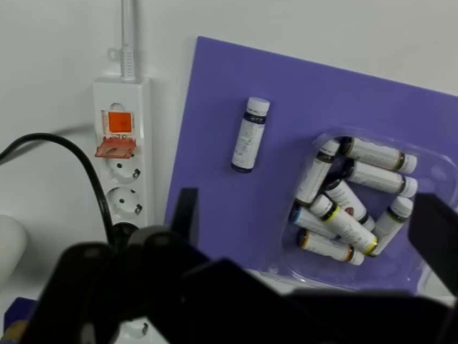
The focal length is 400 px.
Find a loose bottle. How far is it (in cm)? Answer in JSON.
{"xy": [249, 138], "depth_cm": 40.6}
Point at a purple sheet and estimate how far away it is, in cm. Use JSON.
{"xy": [220, 223], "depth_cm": 47.4}
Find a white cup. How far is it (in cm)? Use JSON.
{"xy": [1, 249], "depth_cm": 42.8}
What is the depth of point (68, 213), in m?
0.468
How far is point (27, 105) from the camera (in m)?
0.417
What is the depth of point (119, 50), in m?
0.392
